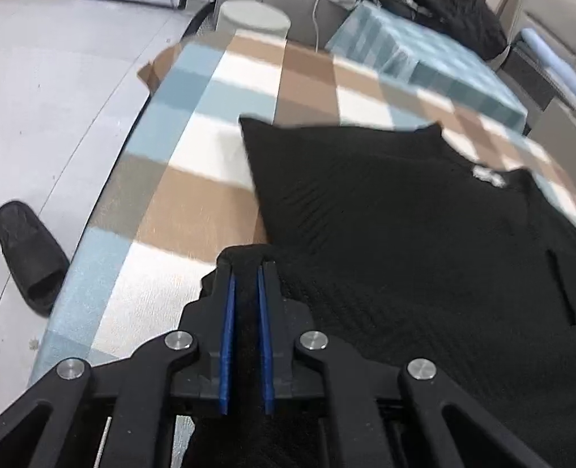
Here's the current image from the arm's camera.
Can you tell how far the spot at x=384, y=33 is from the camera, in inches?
Maybe 46.0 in.
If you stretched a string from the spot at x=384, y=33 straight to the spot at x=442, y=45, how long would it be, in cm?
Looks like 39.9 cm.
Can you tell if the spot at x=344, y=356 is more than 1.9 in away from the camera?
yes
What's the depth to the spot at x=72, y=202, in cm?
That's 85.6 cm.
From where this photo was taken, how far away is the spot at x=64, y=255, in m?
Somewhere near 0.726 m.
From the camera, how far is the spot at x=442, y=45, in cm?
134.0 cm from the camera.
